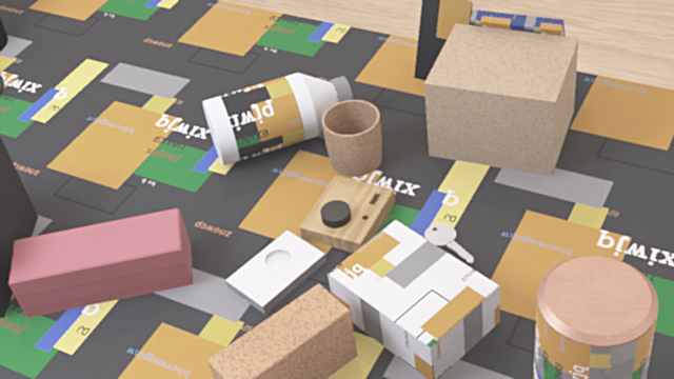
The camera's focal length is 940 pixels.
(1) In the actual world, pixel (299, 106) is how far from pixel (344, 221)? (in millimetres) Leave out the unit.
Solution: 122
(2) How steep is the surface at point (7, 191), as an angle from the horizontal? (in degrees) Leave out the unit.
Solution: 90
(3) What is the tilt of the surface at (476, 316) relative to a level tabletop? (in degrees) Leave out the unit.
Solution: 90
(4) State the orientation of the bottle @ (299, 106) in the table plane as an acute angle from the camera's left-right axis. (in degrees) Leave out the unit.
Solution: 19
